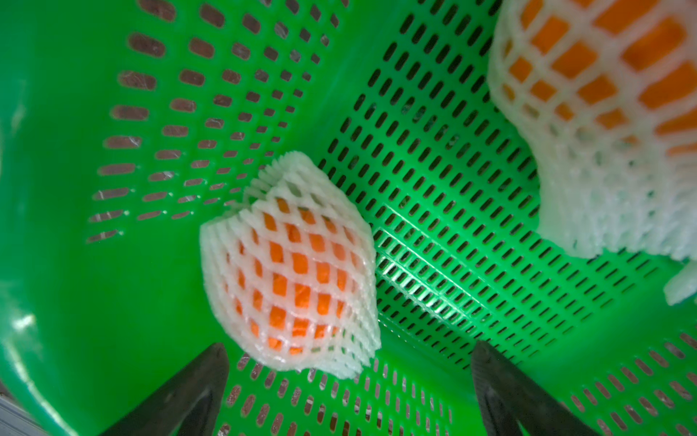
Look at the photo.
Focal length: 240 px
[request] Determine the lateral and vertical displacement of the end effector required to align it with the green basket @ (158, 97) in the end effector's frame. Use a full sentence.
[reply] To face the green basket head-on, the hand should translate 1.8in to the left and 3.4in up.
